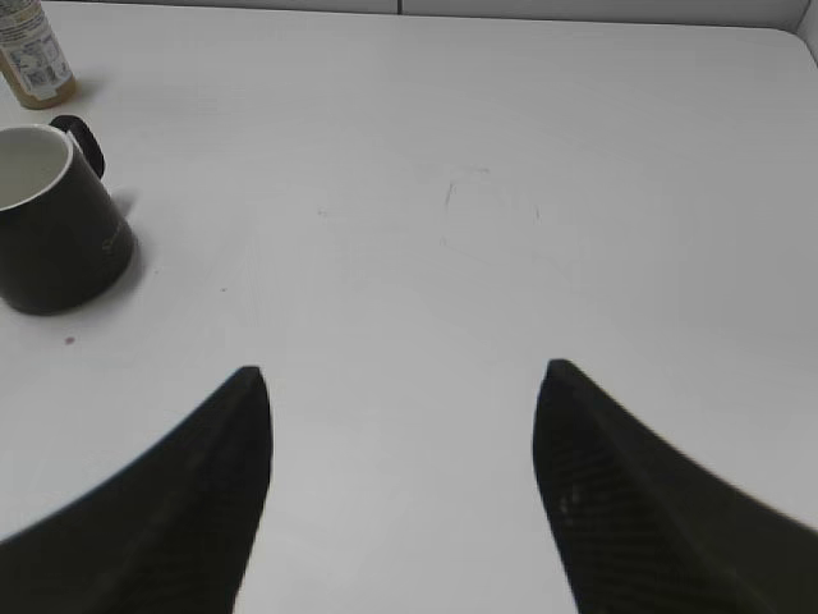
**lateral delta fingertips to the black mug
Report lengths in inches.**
left: 7.8

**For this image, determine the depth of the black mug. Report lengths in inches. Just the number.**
14.8

